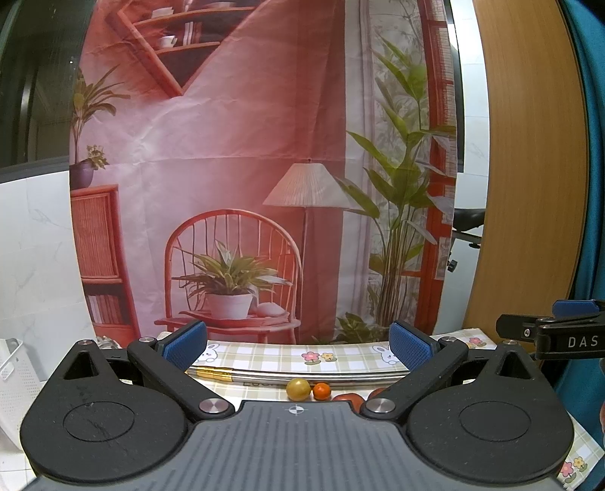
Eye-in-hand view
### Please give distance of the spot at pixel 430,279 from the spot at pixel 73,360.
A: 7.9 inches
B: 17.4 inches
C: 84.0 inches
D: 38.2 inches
D

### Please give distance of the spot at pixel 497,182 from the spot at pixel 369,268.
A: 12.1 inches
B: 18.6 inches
B

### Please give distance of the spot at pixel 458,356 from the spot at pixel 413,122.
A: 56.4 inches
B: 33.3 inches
B

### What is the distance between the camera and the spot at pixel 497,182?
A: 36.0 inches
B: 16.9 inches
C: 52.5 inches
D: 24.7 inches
D

